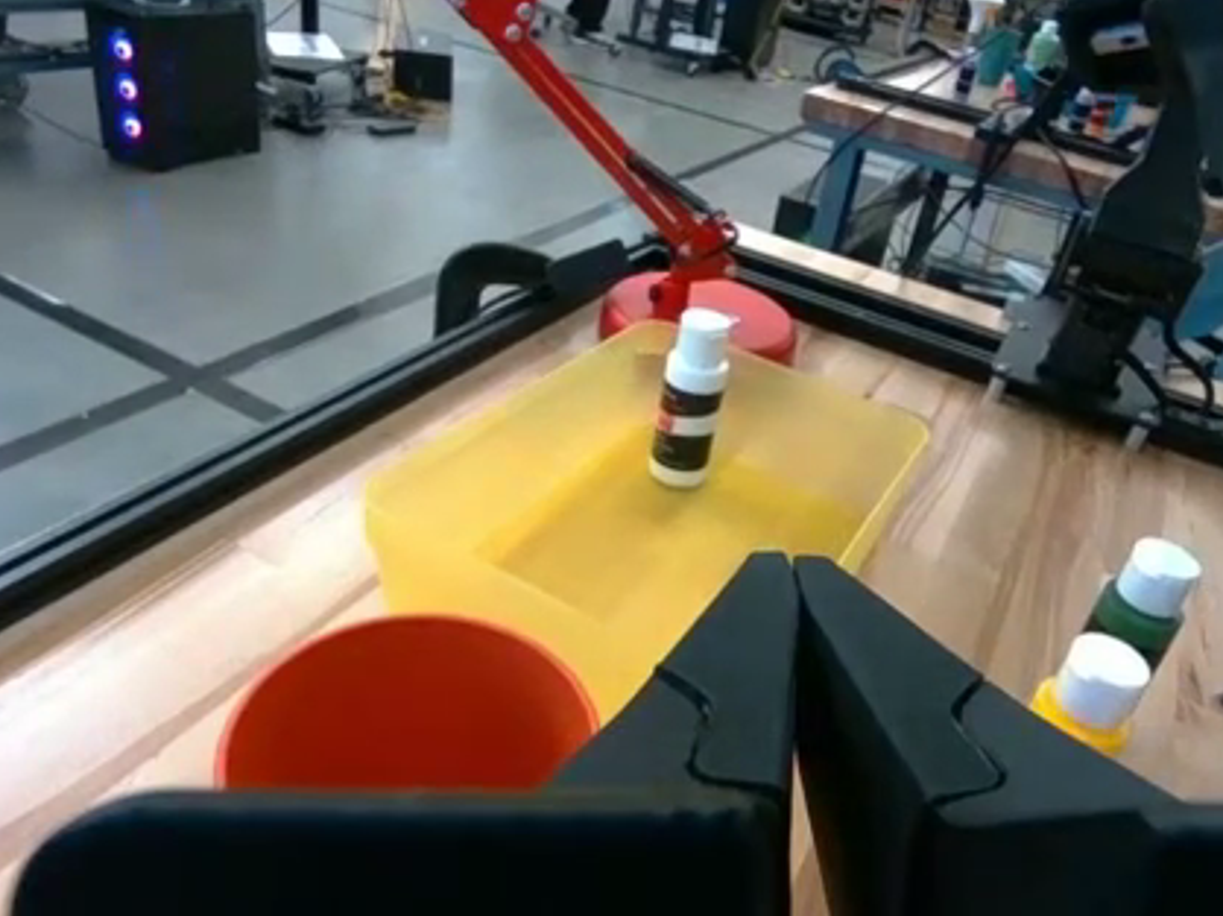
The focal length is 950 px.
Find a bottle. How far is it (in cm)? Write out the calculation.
Location: (697, 358)
Edges: (673, 487), (708, 312)
Span in the image = sqrt((708 - 673)**2 + (487 - 312)**2) = 178 px
Physical span ~ 10.2 cm
Depth = focal length * physical span / span in the image = 950 * 10.2 / 178 = 54.4 cm
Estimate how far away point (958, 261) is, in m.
3.022
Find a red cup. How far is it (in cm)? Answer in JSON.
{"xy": [416, 703], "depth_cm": 26.5}
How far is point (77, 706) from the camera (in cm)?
35.4
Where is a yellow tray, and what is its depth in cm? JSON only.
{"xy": [533, 539], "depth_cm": 48.5}
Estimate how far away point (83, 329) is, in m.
2.172
